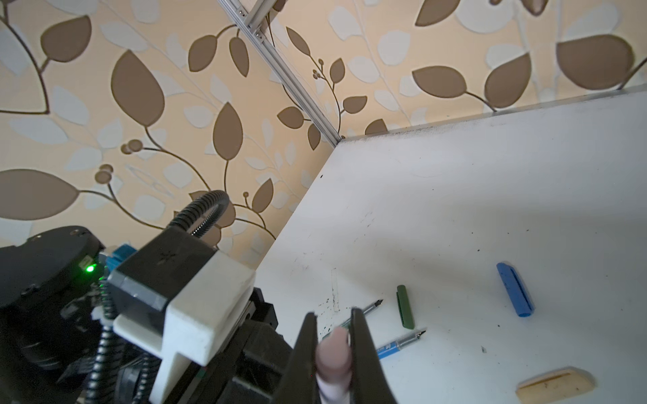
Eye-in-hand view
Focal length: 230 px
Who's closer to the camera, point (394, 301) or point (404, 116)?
point (394, 301)
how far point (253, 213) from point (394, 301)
0.517 meters
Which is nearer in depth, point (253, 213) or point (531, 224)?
point (531, 224)
